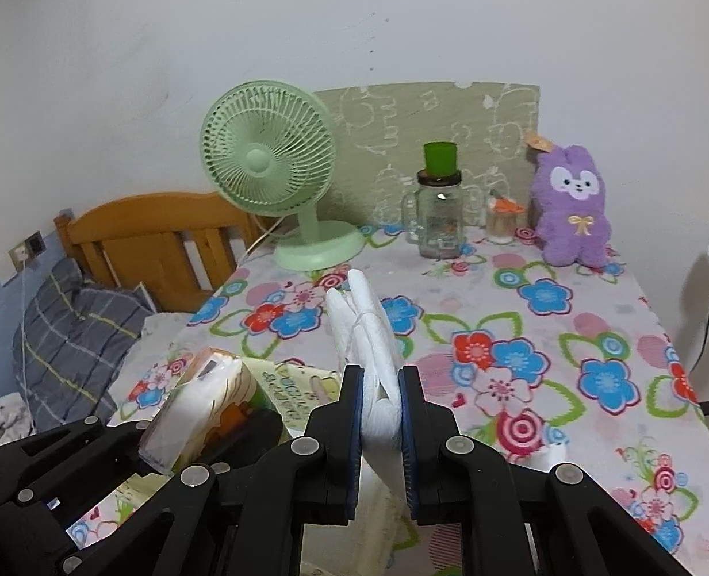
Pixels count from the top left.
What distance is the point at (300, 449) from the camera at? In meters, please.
Around 0.078 meters.
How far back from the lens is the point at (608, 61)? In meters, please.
Looks like 0.413 meters.
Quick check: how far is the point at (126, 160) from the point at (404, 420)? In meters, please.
The distance is about 1.032 meters.
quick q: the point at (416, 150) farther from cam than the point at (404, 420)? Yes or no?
yes
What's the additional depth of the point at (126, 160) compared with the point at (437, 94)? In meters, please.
I'd say 0.237 meters.
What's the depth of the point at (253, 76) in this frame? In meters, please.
Close to 0.607 meters.
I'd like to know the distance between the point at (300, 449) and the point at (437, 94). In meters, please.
approx 0.632 meters
